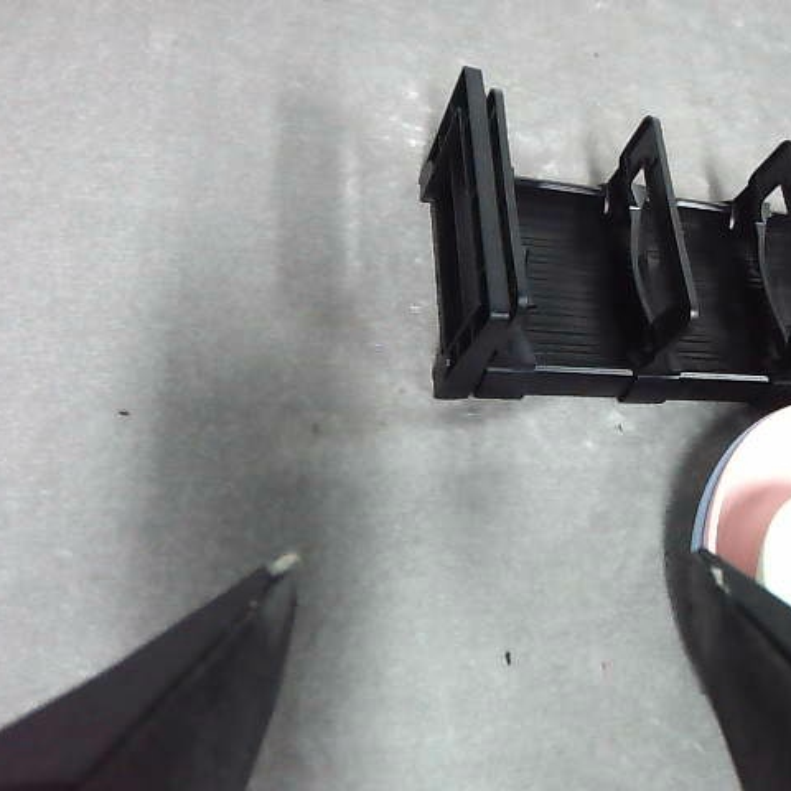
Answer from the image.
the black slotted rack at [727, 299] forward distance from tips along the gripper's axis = 291 millimeters.
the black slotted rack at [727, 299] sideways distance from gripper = Right: 125 millimeters.
